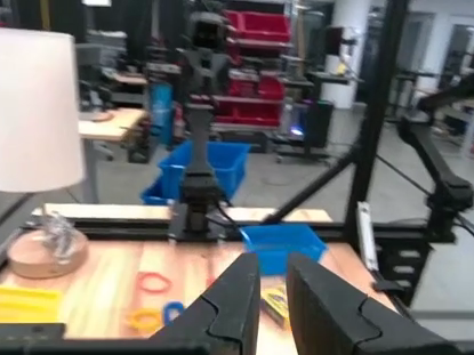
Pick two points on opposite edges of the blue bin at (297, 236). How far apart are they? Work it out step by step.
True size ≈ 15.5 cm
Edge pixels: (248, 252), (326, 247)
Size in the image = √((326 − 248)² + (252 − 247)²) = 78 px
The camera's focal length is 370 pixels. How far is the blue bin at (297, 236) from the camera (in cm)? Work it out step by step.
Depth = focal length × true size ÷ size in the image = 370 × 15.5 ÷ 78 = 73.5 cm
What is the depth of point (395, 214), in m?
3.03
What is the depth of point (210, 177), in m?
0.78
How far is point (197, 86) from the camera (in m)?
0.54
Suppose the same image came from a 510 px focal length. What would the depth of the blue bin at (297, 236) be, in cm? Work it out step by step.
Depth = focal length × true size ÷ size in the image = 510 × 15.5 ÷ 78 = 101.3 cm
